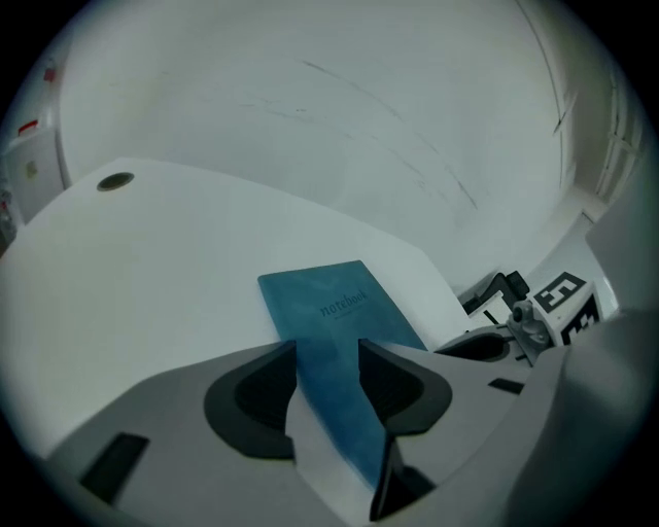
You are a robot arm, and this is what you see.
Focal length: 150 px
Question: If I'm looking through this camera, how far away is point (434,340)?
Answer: 8.1 inches

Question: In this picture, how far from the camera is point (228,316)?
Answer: 4.3 inches

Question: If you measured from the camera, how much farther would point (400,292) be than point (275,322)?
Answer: 4.9 inches

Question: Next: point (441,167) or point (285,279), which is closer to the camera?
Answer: point (285,279)

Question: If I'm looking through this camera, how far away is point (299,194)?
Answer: 19.3 inches

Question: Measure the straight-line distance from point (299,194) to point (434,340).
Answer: 20.8 inches

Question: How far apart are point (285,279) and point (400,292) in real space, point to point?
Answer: 7.6 inches

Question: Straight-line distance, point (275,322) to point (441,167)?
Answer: 29.1 inches

